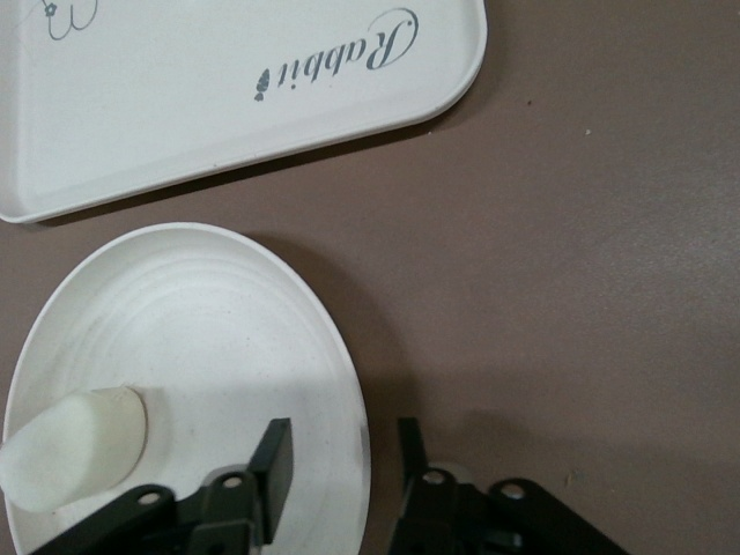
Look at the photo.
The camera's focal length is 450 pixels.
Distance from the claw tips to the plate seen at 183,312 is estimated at 11.2 cm.
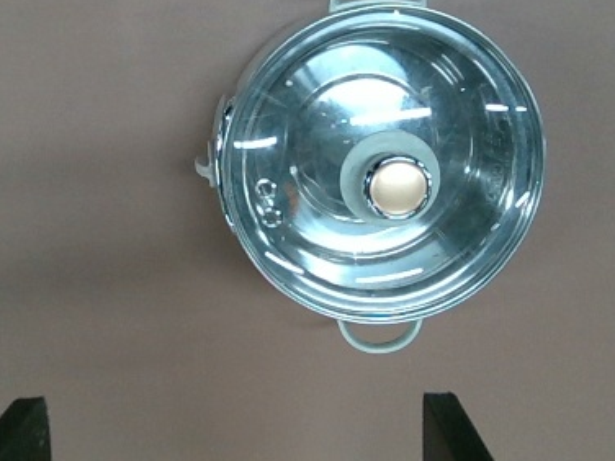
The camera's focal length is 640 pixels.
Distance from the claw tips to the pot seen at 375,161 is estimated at 28.1 cm.
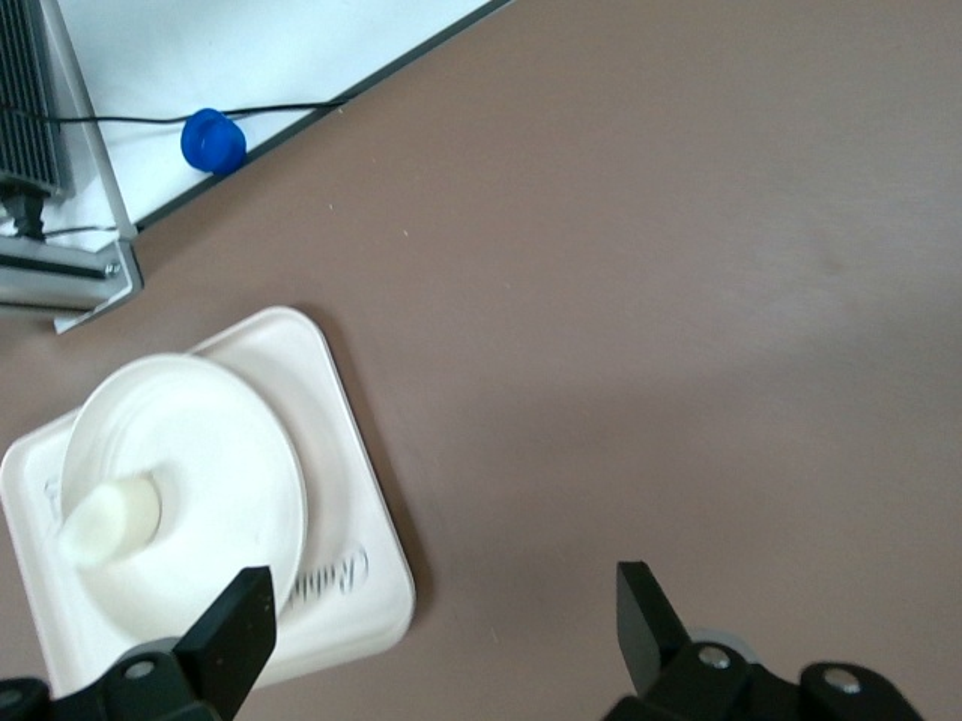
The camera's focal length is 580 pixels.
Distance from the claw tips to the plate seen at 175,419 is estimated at 31.6 cm.
